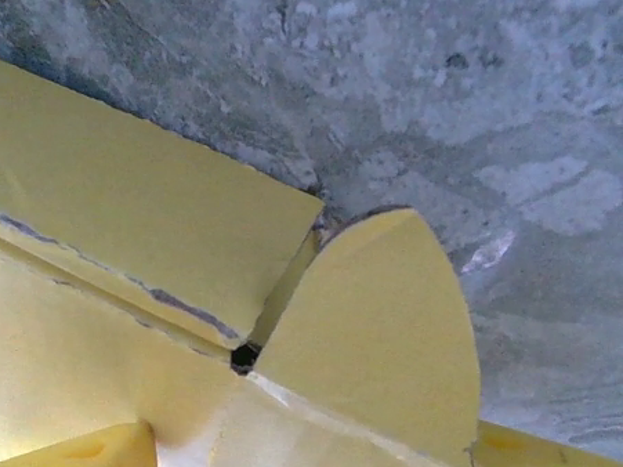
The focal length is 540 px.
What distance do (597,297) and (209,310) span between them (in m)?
0.06

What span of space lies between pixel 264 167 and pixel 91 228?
28 millimetres

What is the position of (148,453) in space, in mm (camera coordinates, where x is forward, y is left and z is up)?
(88, 27, -37)

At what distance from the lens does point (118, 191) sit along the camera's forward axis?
7.7cm

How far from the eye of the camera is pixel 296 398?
7.1 cm

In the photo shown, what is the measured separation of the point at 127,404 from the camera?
0.09 m

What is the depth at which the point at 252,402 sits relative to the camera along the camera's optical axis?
74 mm

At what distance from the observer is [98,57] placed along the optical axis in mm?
83

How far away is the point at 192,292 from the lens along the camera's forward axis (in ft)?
0.23

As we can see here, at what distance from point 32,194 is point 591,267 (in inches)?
3.08

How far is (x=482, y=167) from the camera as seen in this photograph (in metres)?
0.07

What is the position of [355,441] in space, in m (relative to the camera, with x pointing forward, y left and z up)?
(0.072, -0.006, -0.028)

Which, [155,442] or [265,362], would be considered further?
[155,442]

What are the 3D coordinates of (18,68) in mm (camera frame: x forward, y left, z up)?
(87, 49, 27)

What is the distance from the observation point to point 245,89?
7.8cm

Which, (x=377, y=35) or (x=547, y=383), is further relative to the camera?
(x=547, y=383)

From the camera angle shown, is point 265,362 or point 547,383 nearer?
point 265,362

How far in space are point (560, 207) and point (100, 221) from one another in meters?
0.06

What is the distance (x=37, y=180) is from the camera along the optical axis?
7.5 centimetres

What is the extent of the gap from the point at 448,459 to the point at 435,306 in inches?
0.81

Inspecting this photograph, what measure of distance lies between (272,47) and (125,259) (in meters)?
0.03
